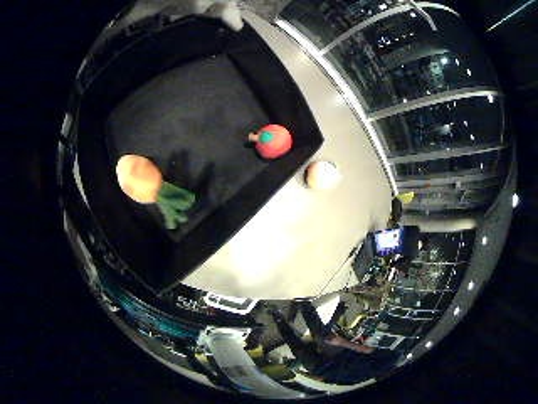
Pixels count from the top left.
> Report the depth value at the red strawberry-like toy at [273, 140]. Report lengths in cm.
26.0 centimetres
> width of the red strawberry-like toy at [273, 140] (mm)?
74 millimetres
